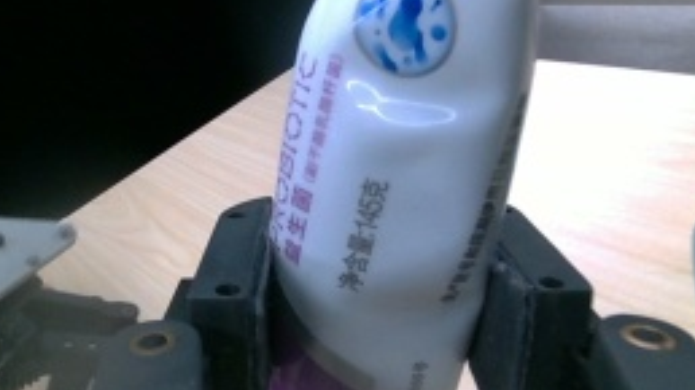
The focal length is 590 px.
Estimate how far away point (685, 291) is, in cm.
29.6
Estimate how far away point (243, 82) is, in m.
1.456
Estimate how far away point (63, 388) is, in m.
0.255
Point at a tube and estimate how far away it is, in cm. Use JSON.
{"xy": [413, 68], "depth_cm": 6.6}
